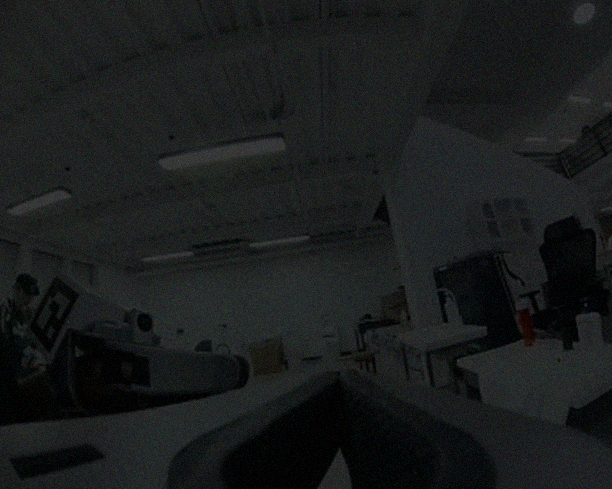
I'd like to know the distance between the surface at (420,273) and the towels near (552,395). 207 cm.
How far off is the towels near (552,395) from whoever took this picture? 48 cm.
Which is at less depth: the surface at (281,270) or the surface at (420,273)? The surface at (420,273).
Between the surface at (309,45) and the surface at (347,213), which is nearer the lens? The surface at (309,45).
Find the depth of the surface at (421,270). 250 cm.
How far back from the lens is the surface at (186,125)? 236 cm.
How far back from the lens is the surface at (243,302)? 615 cm.
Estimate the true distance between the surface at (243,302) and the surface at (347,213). 316 cm.
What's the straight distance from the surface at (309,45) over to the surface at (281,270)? 516 cm.
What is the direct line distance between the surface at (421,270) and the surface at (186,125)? 267 cm.
